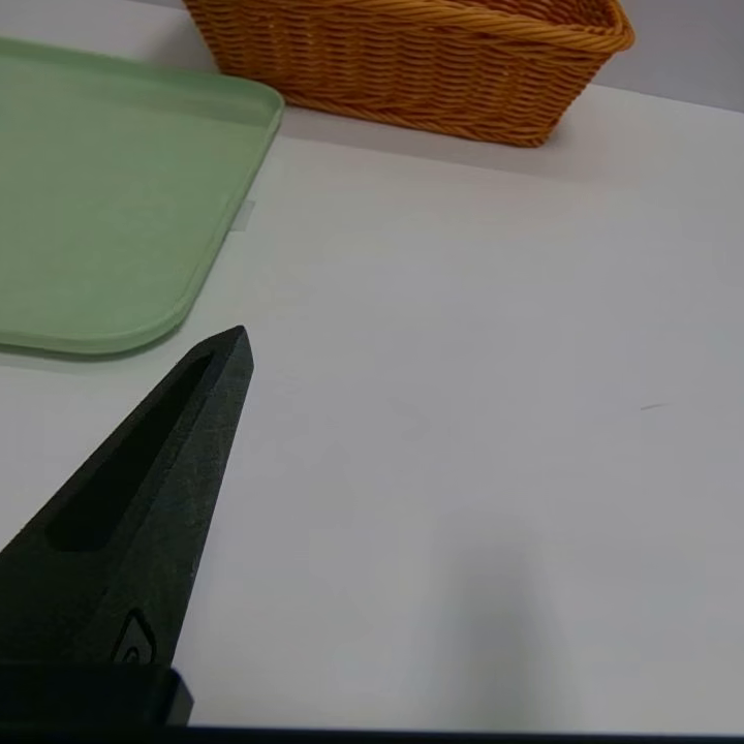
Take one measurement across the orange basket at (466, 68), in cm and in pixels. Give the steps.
True size ≈ 23.8 cm
Edge pixels: (225, 73), (595, 73)
Apparent size = 595 - 225 = 370 px
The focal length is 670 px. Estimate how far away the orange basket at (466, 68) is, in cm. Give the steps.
Distance = focal length × true size / apparent size = 670 × 23.8 / 370 = 43.1 cm
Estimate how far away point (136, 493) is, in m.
0.080
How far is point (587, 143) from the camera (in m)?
0.491
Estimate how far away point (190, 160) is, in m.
0.372
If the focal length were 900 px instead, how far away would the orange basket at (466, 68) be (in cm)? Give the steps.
Distance = focal length × true size / apparent size = 900 × 23.8 / 370 = 57.9 cm
